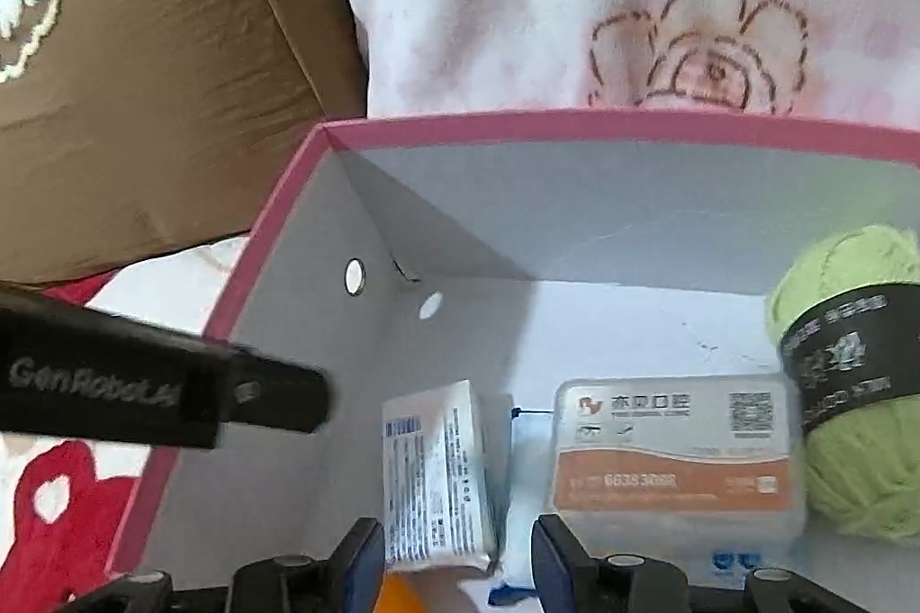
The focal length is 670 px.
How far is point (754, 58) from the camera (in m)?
0.228
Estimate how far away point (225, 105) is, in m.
0.339
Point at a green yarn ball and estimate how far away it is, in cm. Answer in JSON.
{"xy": [882, 390], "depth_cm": 18.7}
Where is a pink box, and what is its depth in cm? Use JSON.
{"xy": [684, 133], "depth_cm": 22.4}
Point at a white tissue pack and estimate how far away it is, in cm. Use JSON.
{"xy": [440, 471], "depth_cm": 27.0}
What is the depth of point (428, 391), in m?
0.320
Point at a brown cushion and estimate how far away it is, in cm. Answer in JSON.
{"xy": [98, 30], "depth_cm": 31.7}
